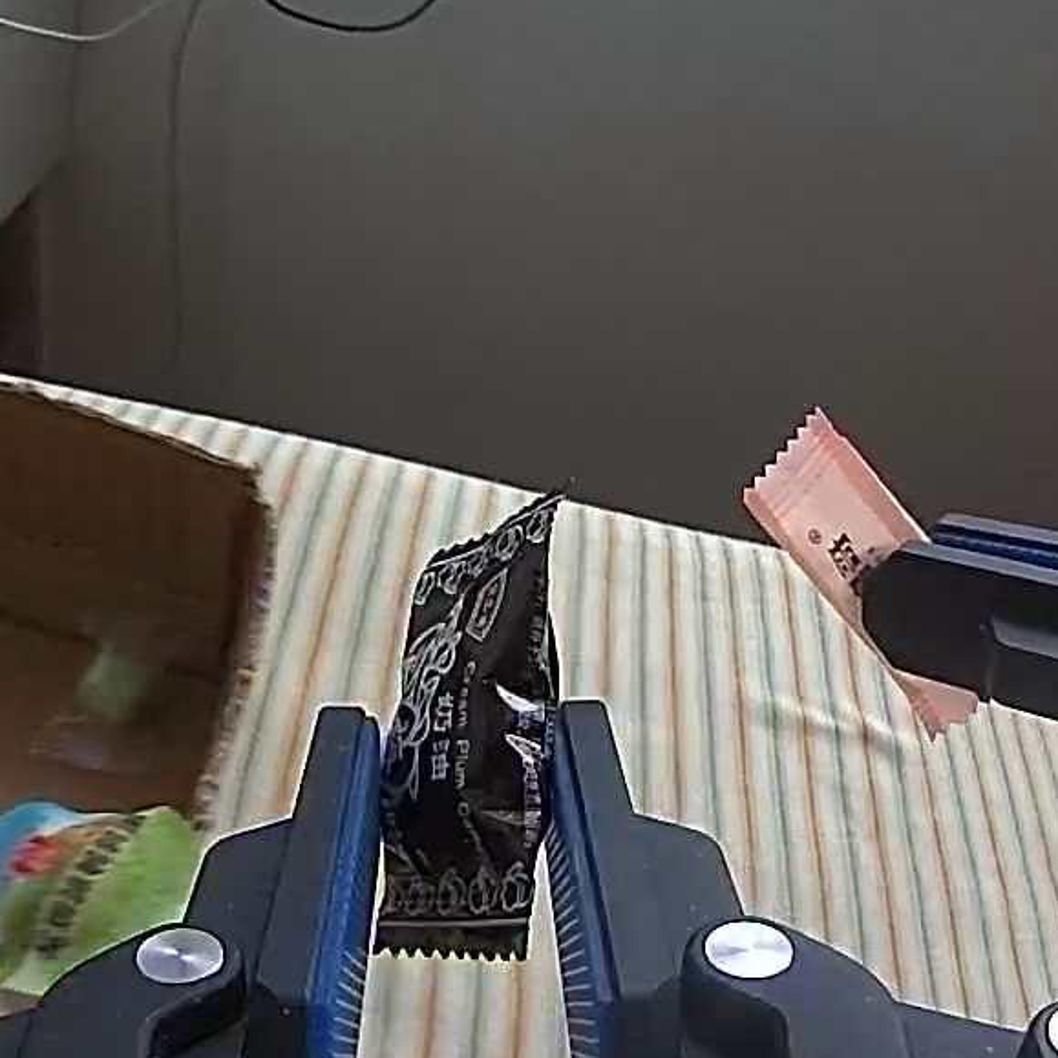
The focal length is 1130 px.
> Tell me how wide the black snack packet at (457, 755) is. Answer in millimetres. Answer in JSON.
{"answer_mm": 16}
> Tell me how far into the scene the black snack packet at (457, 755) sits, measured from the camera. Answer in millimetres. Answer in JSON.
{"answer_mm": 109}
